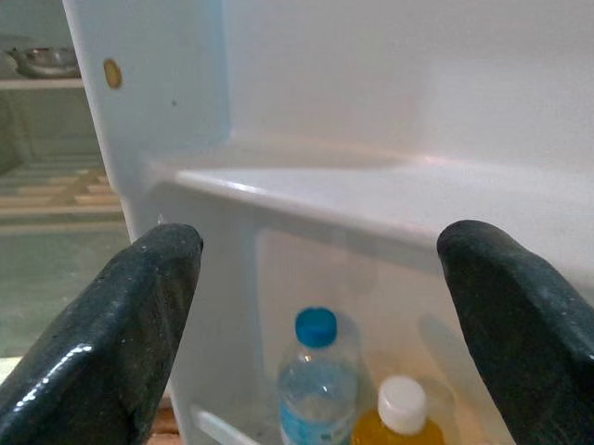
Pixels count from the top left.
(1) Is the 6.8 cm finger gap wide enough to fit the blue cap @ [316, 322]?
Solution: Yes.
(2) In image coordinates, must the white cap @ [403, 399] move up or down to reach the blue cap @ [316, 322]?
Solution: up
(3) Centring the white cap @ [403, 399] horizontally in the frame: does it need to travel right or left?
Solution: left
